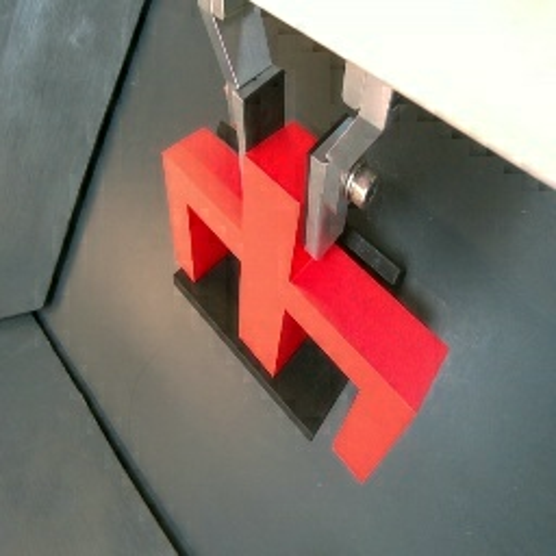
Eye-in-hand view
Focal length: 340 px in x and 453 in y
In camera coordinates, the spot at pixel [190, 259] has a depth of 0.218 m.
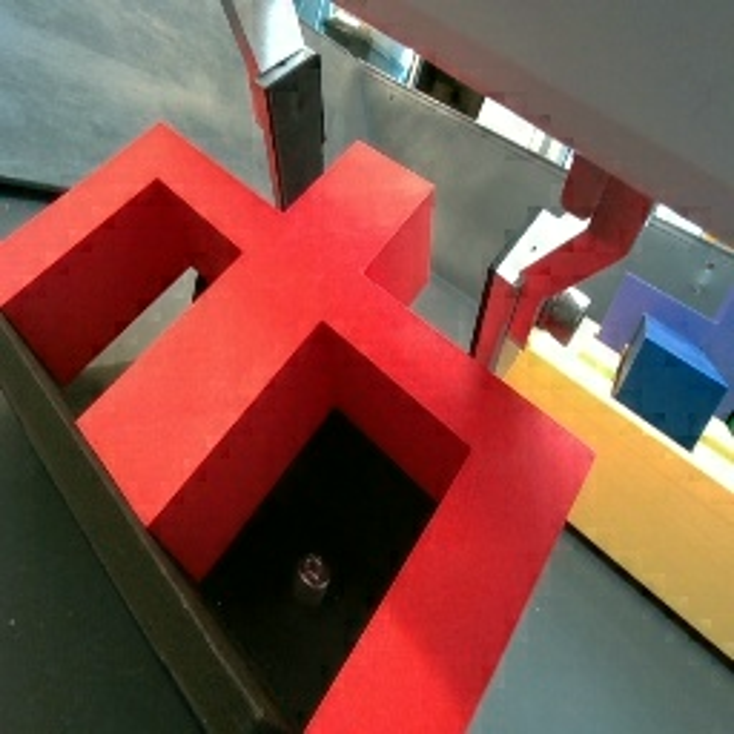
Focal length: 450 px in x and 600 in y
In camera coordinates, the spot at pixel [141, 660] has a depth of 0.103 m.
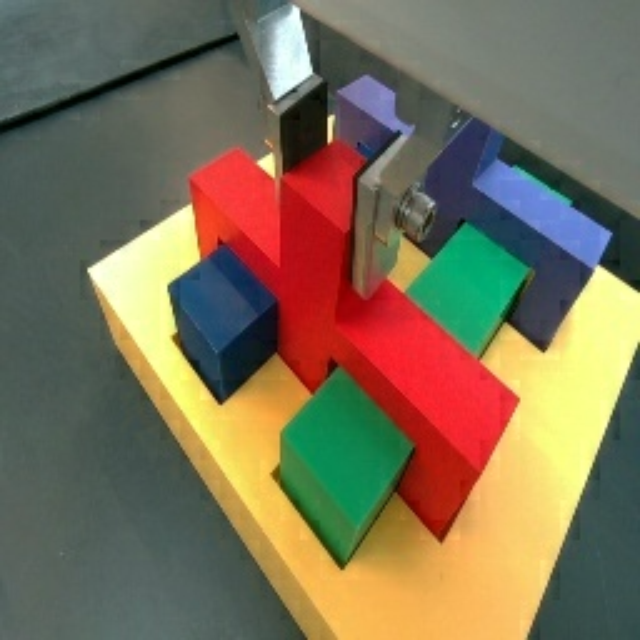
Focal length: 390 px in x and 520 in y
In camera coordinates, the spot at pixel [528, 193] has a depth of 0.198 m.
